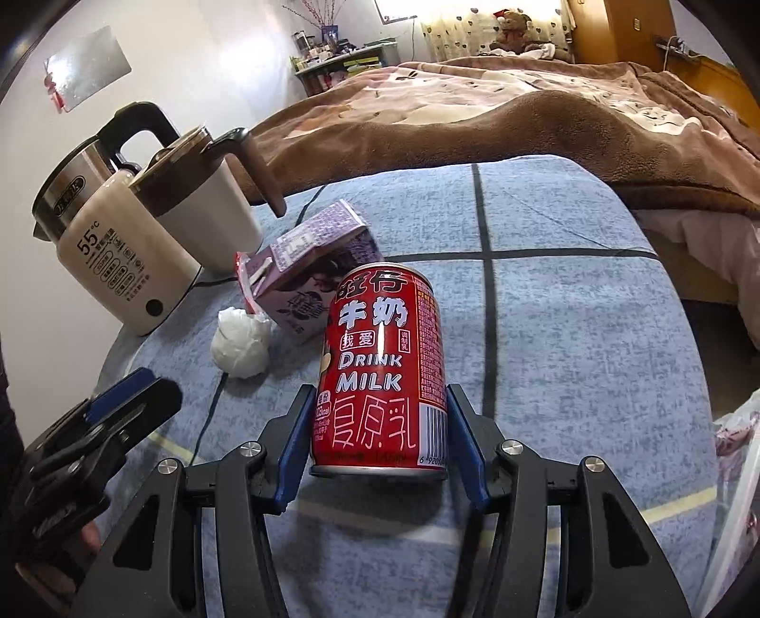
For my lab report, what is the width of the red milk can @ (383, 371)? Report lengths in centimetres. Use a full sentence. The red milk can @ (383, 371) has a width of 4.6 cm.
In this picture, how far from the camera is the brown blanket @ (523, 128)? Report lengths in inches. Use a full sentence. Relative to the camera, the brown blanket @ (523, 128) sits at a depth of 11.7 in.
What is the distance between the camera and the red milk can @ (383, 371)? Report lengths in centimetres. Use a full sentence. Looking through the camera, the red milk can @ (383, 371) is about 9.4 cm away.
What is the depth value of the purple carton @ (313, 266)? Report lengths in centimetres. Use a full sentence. The purple carton @ (313, 266) sits 14.1 cm from the camera.
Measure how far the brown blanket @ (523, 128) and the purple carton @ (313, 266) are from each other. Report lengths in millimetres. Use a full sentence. As the crow flies, the brown blanket @ (523, 128) to the purple carton @ (313, 266) is 362 mm.
